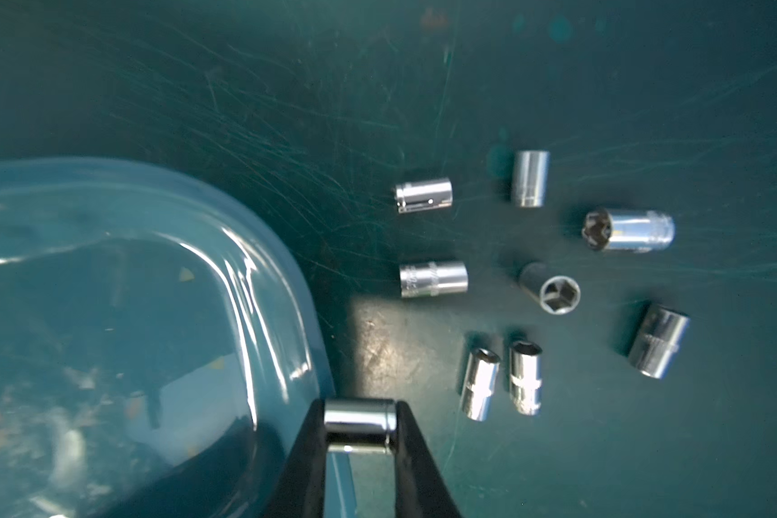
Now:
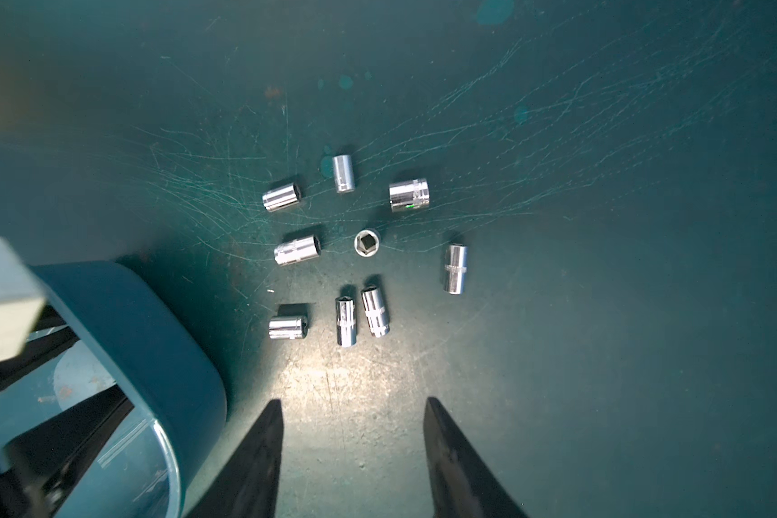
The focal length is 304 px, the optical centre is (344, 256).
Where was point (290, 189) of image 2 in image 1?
[445, 188]
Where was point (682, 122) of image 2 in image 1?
out of view
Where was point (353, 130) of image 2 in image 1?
[553, 110]
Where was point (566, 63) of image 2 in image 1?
out of view
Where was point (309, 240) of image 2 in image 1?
[459, 270]
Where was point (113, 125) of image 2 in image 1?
[145, 22]
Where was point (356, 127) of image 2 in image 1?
[557, 107]
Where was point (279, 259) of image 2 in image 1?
[407, 290]
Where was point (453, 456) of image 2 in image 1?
on the gripper
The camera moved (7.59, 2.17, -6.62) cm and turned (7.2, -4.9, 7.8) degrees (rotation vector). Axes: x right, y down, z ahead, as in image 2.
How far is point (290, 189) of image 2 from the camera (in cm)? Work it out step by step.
Same point in image 1: (445, 188)
Lens distortion: small
Corrected for the turn = (445, 188) rotated by (-7.2, 4.9, -7.8) degrees = (464, 211)
Parallax in x = 464 − 290 = 174 px
Pixels from centre = 464 − 344 = 120 px
Depth = (focal length × move right − pixels from centre × move ahead) ÷ parallax = (304 × 7.59 − 120 × (-6.62)) ÷ 174 = (2307.36 − (-794.4)) ÷ 174 = 3101.76 ÷ 174 = 17.8 cm
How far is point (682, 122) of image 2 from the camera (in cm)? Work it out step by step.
Same point in image 1: out of view, so can't triangulate
Depth by eye ≈ 15.5 cm
